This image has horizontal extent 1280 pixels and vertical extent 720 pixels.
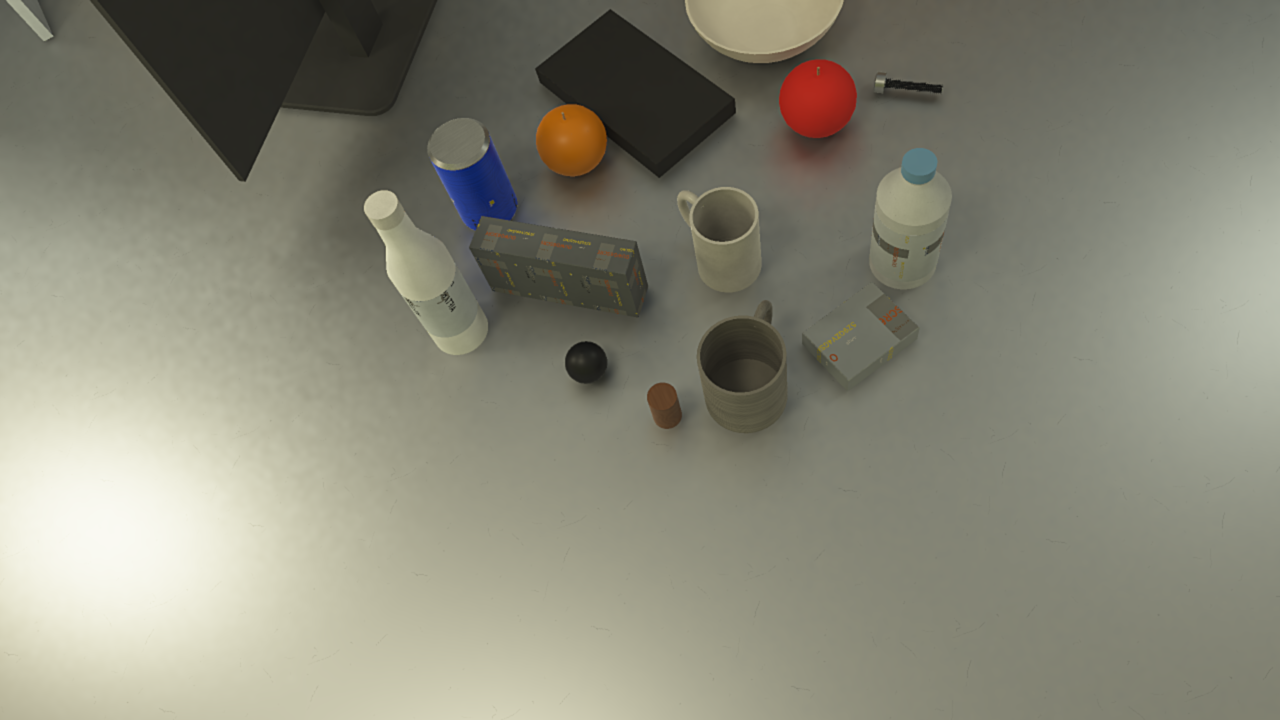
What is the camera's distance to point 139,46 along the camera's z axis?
3.021 feet

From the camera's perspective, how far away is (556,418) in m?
1.011

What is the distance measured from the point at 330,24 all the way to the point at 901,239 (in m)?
0.795

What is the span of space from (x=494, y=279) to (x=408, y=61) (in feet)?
1.192

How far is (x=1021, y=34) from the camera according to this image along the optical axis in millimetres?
1141

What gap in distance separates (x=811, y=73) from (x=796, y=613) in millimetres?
554

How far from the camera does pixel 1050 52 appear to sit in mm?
1124

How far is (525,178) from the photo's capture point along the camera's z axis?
1.150 meters

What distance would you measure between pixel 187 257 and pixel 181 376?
0.157m

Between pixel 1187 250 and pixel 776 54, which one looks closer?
pixel 1187 250

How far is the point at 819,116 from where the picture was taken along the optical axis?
3.484 feet

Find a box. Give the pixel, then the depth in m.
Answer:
(637, 91), 1.150 m

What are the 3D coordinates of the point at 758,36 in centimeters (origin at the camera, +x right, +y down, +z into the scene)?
(14.0, -38.1, 118.9)

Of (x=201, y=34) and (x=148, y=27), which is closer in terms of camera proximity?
(x=148, y=27)

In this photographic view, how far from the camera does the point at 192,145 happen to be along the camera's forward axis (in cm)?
124.6

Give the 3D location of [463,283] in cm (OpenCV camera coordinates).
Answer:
(-17.4, -7.5, 99.2)

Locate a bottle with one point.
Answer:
(427, 278)

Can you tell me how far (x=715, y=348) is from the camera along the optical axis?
96.4cm

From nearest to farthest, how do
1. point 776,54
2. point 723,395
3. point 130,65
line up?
point 723,395 < point 776,54 < point 130,65
